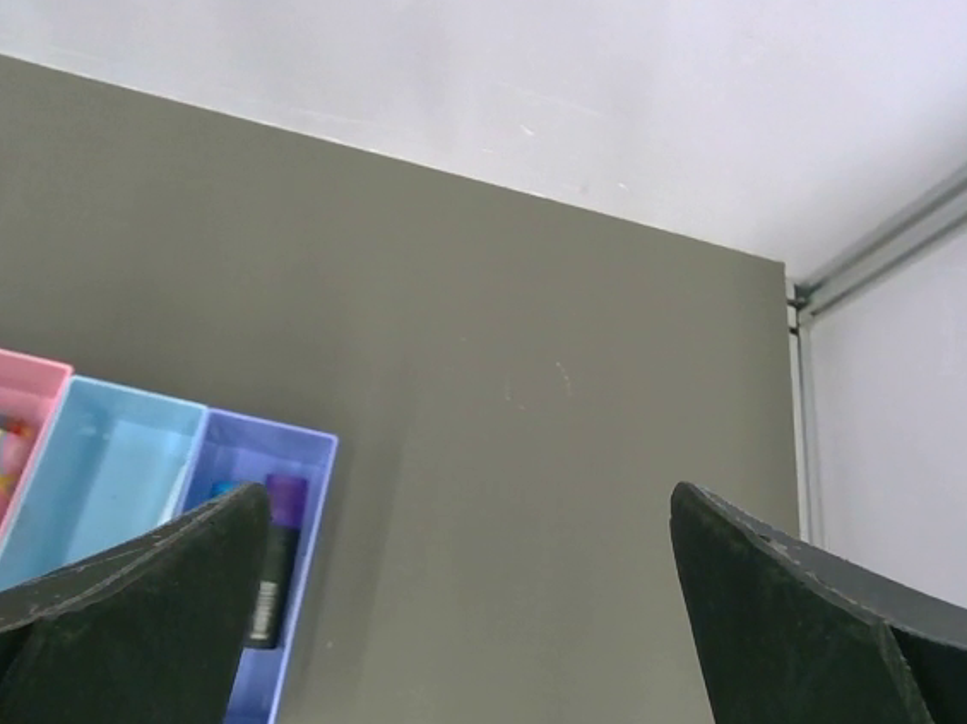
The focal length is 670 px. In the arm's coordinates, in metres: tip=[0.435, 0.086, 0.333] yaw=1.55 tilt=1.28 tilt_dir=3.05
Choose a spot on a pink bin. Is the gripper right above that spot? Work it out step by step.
Pink bin: at (24, 385)
Going straight down, the gripper lands at: (354, 619)
Offset right in the image ~ -0.211 m
Offset up in the image ~ 0.127 m
Image right, in the arm's axes = (cos(yaw), sin(yaw)) = (cos(1.55), sin(1.55)) = (0.021, 1.000)
Image up, in the arm's axes = (-sin(yaw), cos(yaw)) = (-1.000, 0.021)
Move = offset right * image right + offset up * image up = -0.211 * (0.021, 1.000) + 0.127 * (-1.000, 0.021) = (-0.131, -0.208) m
Goal = tip + move = (0.435, 0.086) + (-0.131, -0.208) = (0.304, -0.122) m
Length of the move = sqrt((-0.131)**2 + (-0.208)**2) = 0.246 m
Lined up (within 0.02 m)? 0.246 >= 0.02, so no
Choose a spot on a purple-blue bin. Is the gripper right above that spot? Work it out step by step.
Purple-blue bin: at (243, 449)
Going straight down, the gripper lands at: (354, 619)
Offset right in the image ~ -0.080 m
Offset up in the image ~ 0.102 m
Image right, in the arm's axes = (cos(yaw), sin(yaw)) = (cos(1.55), sin(1.55)) = (0.021, 1.000)
Image up, in the arm's axes = (-sin(yaw), cos(yaw)) = (-1.000, 0.021)
Move = offset right * image right + offset up * image up = -0.080 * (0.021, 1.000) + 0.102 * (-1.000, 0.021) = (-0.104, -0.078) m
Goal = tip + move = (0.435, 0.086) + (-0.104, -0.078) = (0.331, 0.008) m
Length of the move = sqrt((-0.104)**2 + (-0.078)**2) = 0.130 m
Lined up (within 0.02 m)? 0.130 >= 0.02, so no
